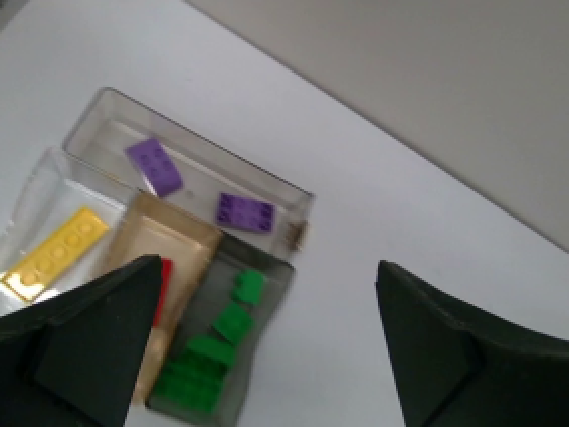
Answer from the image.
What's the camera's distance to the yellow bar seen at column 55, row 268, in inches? roughly 14.2 inches
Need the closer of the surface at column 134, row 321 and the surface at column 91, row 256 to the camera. the surface at column 134, row 321
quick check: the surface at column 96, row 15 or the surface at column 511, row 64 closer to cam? the surface at column 511, row 64
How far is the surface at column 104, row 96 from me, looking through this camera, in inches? roughly 16.4 inches
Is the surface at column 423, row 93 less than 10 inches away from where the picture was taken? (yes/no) no
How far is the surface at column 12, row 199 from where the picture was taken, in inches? roughly 14.6 inches
